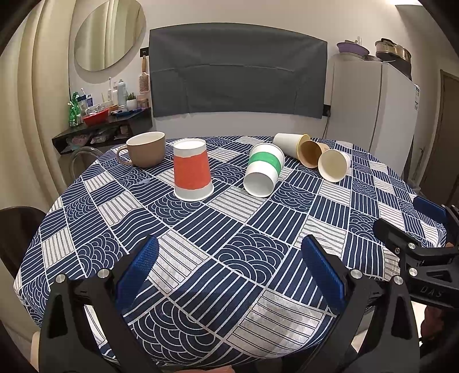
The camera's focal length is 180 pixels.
the round patterned table at [229, 229] compared to the dark wall shelf at [103, 126], nearer	the round patterned table
3D distance between the dark wall shelf at [103, 126] and the brown mug at [144, 149]	664 mm
the green-banded cup at [263, 172] physical width	59 mm
the red-banded paper cup at [192, 172] major axis length	107 mm
camera range to the brown mug at [144, 149]	357 mm
the green-banded cup at [263, 172] depth estimate	279 mm
